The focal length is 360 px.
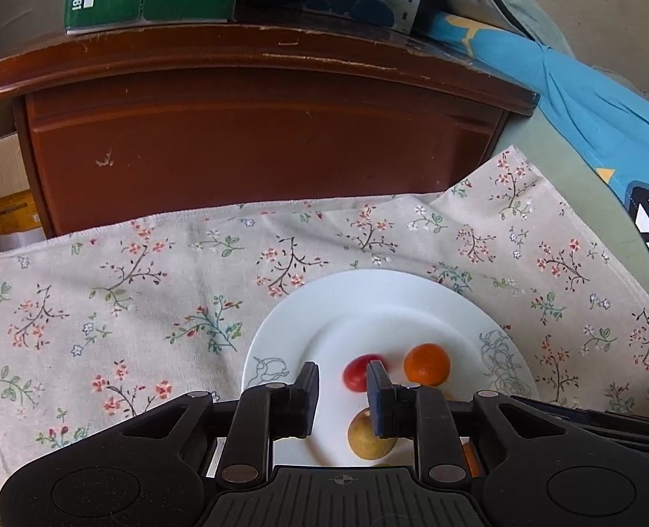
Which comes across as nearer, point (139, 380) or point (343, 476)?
point (343, 476)

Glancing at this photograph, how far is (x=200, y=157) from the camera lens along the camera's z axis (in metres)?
0.25

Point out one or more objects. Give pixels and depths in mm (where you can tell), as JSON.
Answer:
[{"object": "brown wooden cabinet", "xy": [258, 137], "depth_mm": 260}, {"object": "small red fruit", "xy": [357, 373]}, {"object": "white plate", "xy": [391, 299], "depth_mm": 260}, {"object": "yellow-brown fruit", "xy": [370, 434]}]

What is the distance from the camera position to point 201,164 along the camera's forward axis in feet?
0.85

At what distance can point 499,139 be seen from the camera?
358 millimetres

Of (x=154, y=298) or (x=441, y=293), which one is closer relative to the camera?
(x=154, y=298)

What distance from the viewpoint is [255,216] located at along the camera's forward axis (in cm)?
29.4

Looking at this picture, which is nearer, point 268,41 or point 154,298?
point 268,41

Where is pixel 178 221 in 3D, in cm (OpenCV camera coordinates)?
(-12.0, -3.5, 27.3)

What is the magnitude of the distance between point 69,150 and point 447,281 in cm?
32.2

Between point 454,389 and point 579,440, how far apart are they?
0.562 ft

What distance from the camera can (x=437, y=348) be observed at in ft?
0.70

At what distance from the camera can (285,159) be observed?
11.20 inches

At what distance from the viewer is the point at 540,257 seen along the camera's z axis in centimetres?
30.8

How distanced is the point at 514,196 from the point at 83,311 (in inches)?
15.66

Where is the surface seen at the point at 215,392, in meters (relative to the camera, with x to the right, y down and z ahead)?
(-0.064, 0.074, 0.191)

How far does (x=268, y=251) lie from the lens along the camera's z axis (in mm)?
272

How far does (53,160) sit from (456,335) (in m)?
0.33
